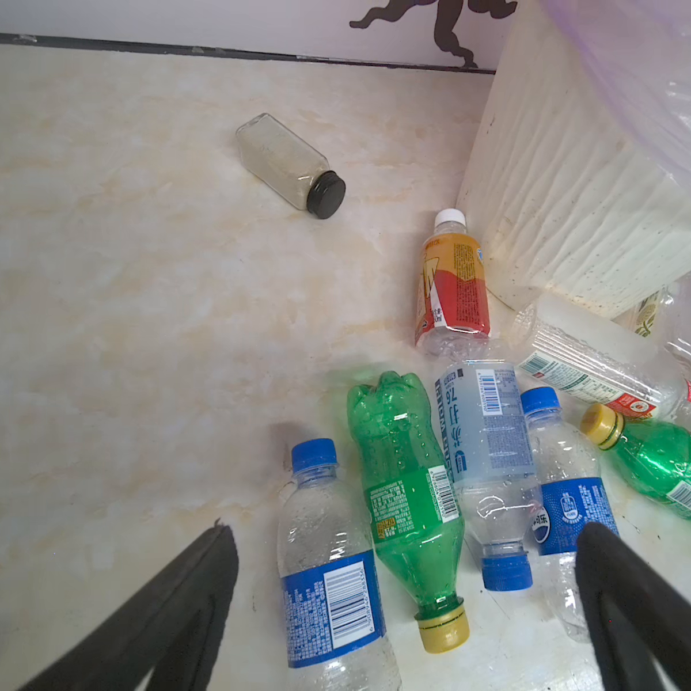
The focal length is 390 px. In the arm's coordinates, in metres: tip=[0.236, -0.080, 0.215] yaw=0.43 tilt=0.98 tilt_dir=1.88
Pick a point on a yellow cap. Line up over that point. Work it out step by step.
Yellow cap: pixel (444, 631)
Where the gripper would land: (358, 555)
Error right in the picture ≈ 0.052 m
Error up in the picture ≈ -0.037 m
Picture right, in the arm's axes = (cos(yaw), sin(yaw)) = (cos(0.43), sin(0.43)) = (0.909, 0.417)
Picture up, in the arm's axes = (-sin(yaw), cos(yaw)) = (-0.417, 0.909)
Move = error right * picture right + error up * picture up = 0.052 * (0.909, 0.417) + (-0.037) * (-0.417, 0.909) = (0.063, -0.012) m
Goal = tip + move = (0.236, -0.080) + (0.063, -0.012) = (0.299, -0.092) m
Length of the move = sqrt(0.063^2 + (-0.012)^2) = 0.064 m
Lined up before moving (within 0.02 m)? 0.064 >= 0.02, so no
